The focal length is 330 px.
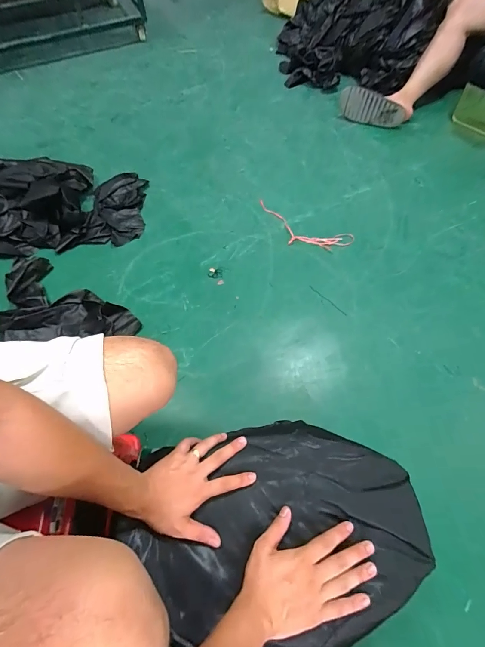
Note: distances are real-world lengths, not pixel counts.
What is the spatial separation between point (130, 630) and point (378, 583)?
35.4 centimetres

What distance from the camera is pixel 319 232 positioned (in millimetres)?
1124

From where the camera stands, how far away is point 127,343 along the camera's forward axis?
46.1cm

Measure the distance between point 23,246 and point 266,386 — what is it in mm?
941

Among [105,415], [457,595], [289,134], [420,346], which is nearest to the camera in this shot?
[105,415]

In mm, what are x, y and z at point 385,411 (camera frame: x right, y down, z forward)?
(358, 220, 814)

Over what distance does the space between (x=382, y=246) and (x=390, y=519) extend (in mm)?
820

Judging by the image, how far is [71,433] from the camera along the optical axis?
344 millimetres

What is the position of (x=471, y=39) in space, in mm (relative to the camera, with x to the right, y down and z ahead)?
(899, -1111, 1279)

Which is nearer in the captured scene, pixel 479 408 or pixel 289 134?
pixel 479 408

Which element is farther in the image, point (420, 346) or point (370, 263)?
point (370, 263)

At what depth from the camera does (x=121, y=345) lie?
45.5cm

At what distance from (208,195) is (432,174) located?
85.0 cm

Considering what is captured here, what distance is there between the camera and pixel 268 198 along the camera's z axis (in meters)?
1.206

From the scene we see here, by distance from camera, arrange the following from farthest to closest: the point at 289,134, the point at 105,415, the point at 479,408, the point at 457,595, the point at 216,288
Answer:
the point at 289,134, the point at 216,288, the point at 479,408, the point at 457,595, the point at 105,415

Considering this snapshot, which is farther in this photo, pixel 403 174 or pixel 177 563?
pixel 403 174

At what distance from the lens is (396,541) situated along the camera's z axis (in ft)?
1.523

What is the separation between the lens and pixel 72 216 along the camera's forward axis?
3.643 feet

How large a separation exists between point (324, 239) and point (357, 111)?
0.717m

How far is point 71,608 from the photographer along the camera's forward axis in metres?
0.246

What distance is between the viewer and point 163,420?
2.659 ft

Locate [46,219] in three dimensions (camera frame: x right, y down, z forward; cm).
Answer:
(-66.7, -35.4, 110.8)

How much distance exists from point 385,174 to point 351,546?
1201 mm
